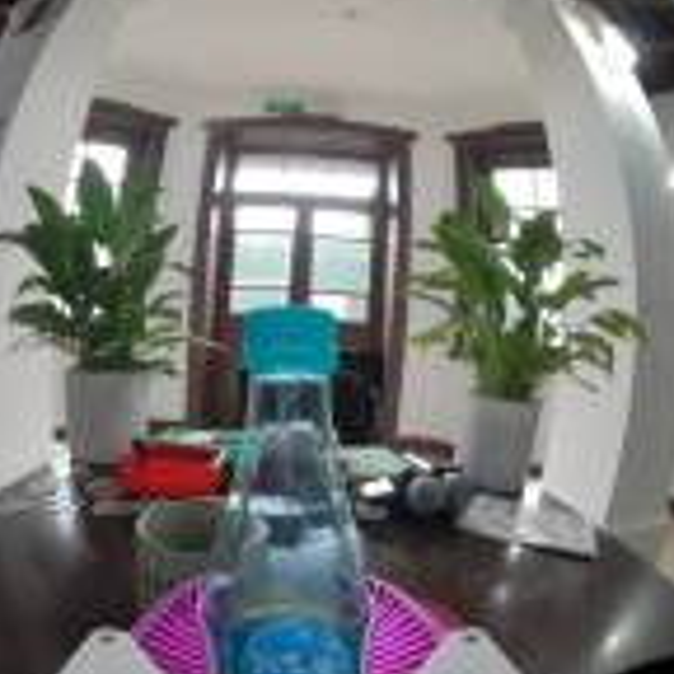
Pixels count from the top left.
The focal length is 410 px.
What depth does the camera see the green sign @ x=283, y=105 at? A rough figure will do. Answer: Around 3.4m.
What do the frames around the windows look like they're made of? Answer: They look like they're made of dark brown wood.
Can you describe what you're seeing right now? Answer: I see a clear bottle with a teal cap close in front of me in a pink basket, on a dark table with a mug, a red container and two potted plants, with windows framed in dark wood behind.
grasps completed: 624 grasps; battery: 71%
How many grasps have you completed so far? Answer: I've completed 624 grasps.
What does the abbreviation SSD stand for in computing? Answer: Solid-state drive
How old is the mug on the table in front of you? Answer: I can't tell how old the mug is just from looking at it.
